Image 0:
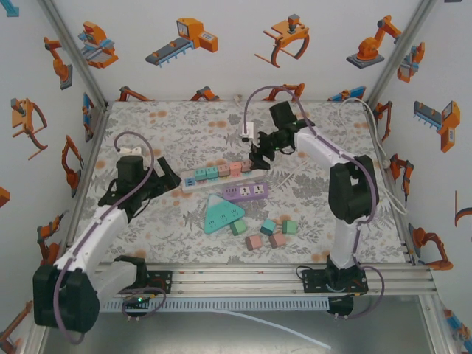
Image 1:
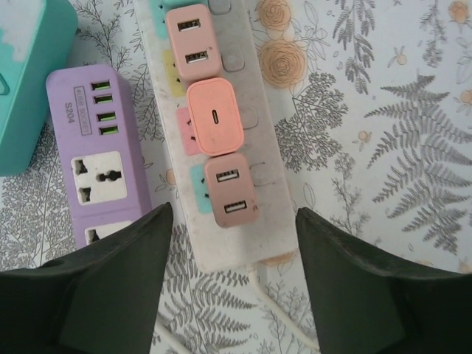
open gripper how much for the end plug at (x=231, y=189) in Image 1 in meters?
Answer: 0.026
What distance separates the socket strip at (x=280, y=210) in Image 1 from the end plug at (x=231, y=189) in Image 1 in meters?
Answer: 0.059
